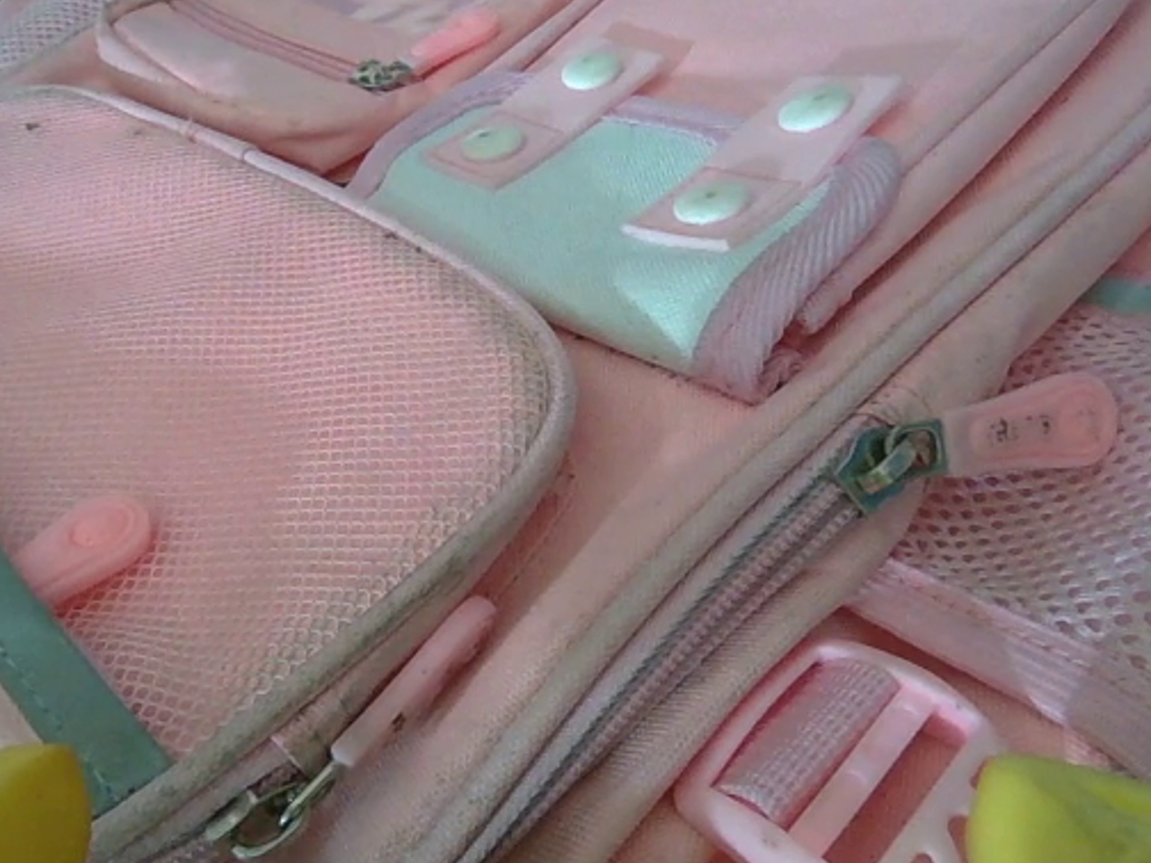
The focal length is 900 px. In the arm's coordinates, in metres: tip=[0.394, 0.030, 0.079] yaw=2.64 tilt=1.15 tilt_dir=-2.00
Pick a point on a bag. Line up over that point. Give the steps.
Bag: at (204, 446)
Spot straight below the gripper: (557, 856)
Error right in the image ≈ -0.053 m
Error up in the image ≈ 0.060 m
Image right, in the arm's axes = (cos(yaw), sin(yaw)) = (cos(2.64), sin(2.64)) = (-0.877, 0.481)
Image up, in the arm's axes = (-sin(yaw), cos(yaw)) = (-0.481, -0.877)
Move = error right × image right + error up × image up = -0.053 × (-0.877, 0.481) + 0.060 × (-0.481, -0.877) = (0.018, -0.078) m
Goal = tip + move = (0.394, 0.030) + (0.018, -0.078) = (0.412, -0.048) m
Length of the move = √(0.018² + (-0.078)²) = 0.080 m
Lined up before moving (within 0.02 m)? 0.080 ≥ 0.02, so no
